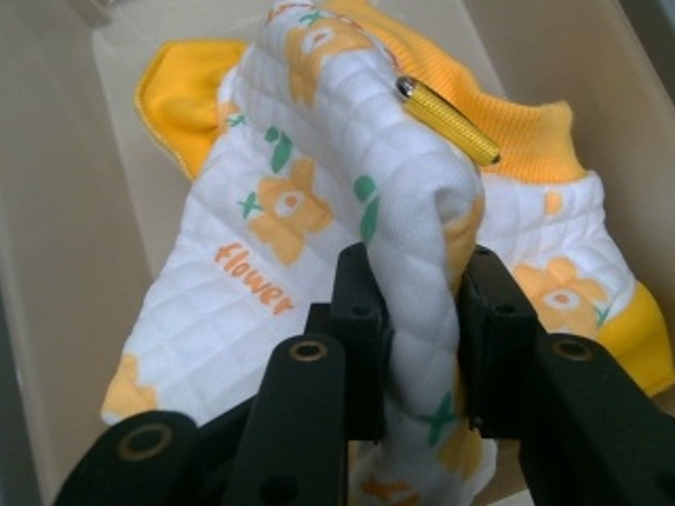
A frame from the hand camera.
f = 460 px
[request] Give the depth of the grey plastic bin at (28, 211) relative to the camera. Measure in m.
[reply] approximately 0.142 m
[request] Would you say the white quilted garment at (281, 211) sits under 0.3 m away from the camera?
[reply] yes
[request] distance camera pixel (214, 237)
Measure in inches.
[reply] approximately 5.7 in
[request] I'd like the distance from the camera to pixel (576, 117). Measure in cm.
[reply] approximately 15.7 cm
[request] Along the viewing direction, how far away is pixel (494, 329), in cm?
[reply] approximately 7.4 cm
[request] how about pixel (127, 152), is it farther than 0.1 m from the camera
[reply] yes
